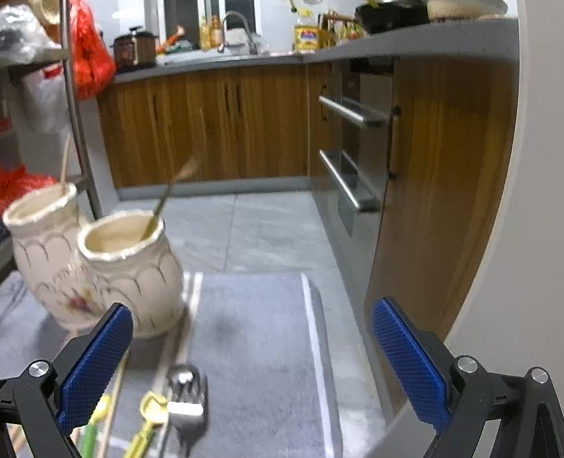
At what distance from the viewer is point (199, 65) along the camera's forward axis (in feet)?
4.423

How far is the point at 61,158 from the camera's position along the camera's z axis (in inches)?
42.60

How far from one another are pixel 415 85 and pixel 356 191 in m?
0.432

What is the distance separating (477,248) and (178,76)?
5.095ft

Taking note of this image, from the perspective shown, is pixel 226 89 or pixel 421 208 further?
pixel 226 89

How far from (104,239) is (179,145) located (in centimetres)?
146.0

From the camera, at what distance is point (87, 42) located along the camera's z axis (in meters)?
1.013

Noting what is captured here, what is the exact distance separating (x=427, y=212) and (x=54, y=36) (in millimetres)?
1505

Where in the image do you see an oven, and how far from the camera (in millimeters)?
[351, 162], 865 millimeters

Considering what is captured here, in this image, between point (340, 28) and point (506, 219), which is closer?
point (506, 219)

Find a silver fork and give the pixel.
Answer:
(186,410)

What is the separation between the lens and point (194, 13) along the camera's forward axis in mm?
1716

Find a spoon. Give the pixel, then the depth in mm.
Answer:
(181,376), 209 mm

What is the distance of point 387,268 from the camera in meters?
0.635

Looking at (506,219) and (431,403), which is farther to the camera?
(506,219)

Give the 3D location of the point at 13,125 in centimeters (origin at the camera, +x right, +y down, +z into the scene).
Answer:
(-99.0, -38.5, 73.1)

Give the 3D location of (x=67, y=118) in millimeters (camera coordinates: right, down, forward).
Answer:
(-899, -469, 964)

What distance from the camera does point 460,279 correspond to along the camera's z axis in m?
0.354

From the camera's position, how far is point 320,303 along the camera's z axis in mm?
306

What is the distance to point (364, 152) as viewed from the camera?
0.740 metres
